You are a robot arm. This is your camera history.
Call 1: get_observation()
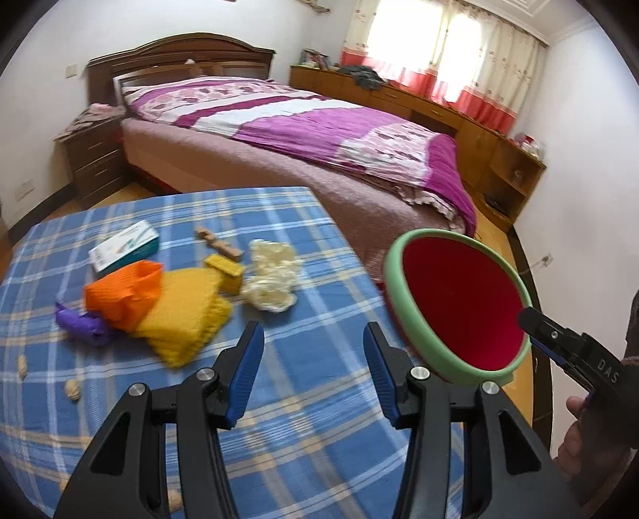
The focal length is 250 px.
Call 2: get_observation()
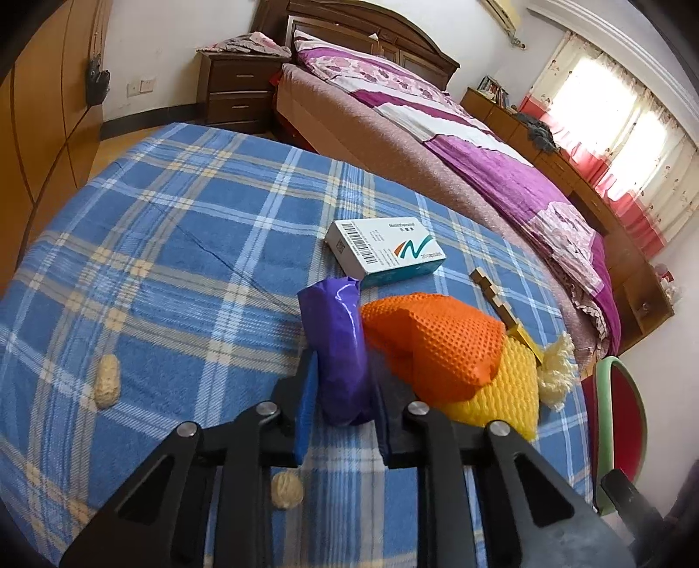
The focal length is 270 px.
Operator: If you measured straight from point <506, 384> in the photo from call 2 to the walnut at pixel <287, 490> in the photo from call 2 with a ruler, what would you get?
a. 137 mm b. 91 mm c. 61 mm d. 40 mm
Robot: a. 137 mm
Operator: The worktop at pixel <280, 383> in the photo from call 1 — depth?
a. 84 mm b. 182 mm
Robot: b. 182 mm
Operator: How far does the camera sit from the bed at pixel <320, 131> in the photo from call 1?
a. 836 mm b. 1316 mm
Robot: a. 836 mm
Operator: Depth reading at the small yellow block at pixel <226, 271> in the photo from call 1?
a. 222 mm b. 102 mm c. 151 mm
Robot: a. 222 mm
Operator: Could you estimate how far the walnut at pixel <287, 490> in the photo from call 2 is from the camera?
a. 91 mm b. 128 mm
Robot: a. 91 mm
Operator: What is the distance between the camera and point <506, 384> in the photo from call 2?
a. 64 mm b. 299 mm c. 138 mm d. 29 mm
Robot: c. 138 mm
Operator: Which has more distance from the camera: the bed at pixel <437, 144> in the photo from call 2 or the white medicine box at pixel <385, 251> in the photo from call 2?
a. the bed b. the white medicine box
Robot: a. the bed
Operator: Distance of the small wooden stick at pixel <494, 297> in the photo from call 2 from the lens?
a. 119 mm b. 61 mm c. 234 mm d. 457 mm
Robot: c. 234 mm
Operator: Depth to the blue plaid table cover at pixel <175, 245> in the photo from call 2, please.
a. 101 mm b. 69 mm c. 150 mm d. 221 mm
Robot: c. 150 mm
